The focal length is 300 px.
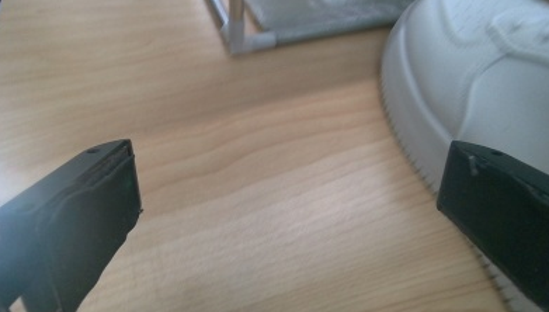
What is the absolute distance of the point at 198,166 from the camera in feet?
0.545

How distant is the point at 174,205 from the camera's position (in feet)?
0.499

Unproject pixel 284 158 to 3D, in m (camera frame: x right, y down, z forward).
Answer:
(0.006, 0.001, 0.174)

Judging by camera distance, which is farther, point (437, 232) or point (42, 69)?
point (42, 69)

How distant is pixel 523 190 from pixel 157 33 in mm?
239

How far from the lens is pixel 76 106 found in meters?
0.183

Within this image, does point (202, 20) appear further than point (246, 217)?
Yes

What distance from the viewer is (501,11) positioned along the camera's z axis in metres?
0.159

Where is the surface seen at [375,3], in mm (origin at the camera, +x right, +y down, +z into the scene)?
(91, -137, 272)

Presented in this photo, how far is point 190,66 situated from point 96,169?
15.5 centimetres

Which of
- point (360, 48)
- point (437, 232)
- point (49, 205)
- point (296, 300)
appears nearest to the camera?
point (49, 205)

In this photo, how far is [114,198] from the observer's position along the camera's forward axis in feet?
0.248

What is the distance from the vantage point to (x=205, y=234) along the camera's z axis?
0.145 meters

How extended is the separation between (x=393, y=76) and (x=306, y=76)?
0.187ft

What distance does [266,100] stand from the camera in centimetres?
19.8

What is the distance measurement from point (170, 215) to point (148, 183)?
0.023 meters

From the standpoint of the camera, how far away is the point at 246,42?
217mm

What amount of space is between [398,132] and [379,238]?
2.71 inches

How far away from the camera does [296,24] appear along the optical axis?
240 millimetres

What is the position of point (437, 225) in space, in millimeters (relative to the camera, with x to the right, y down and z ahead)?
(84, 36, 158)

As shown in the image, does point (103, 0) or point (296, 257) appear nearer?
point (296, 257)

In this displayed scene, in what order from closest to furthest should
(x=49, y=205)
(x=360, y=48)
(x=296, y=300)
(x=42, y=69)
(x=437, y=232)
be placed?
(x=49, y=205) → (x=296, y=300) → (x=437, y=232) → (x=42, y=69) → (x=360, y=48)

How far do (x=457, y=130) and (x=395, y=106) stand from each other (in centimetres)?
4.7
